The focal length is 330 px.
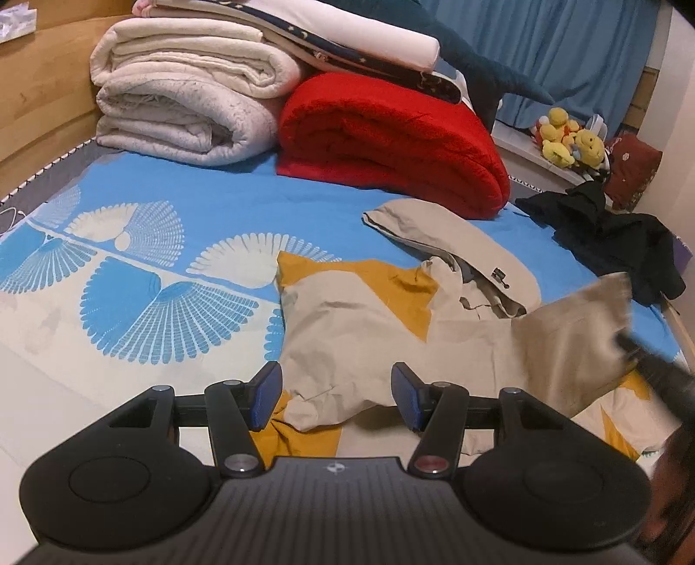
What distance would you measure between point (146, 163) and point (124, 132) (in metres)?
0.163

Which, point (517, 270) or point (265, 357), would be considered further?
point (517, 270)

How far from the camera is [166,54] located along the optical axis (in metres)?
0.541

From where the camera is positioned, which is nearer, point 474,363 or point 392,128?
point 474,363

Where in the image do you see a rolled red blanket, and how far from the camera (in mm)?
(391, 139), 619 mm

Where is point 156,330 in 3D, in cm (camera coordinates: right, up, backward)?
(-23.7, -5.0, -36.5)

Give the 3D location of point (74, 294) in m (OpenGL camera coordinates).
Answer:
(-0.398, -0.004, -0.360)

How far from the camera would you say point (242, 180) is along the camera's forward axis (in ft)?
2.171

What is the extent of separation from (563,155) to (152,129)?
56.72 inches

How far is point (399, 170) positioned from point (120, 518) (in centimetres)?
74.1

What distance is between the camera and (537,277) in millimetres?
630

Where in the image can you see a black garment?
(617,244)

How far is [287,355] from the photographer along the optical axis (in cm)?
34.5

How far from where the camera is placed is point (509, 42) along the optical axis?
118.5 cm

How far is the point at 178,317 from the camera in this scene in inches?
15.22

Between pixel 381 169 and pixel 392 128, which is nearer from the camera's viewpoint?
pixel 392 128

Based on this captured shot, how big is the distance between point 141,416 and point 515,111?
2.027 metres

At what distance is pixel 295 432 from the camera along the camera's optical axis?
0.949 ft

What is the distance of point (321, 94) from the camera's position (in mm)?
581
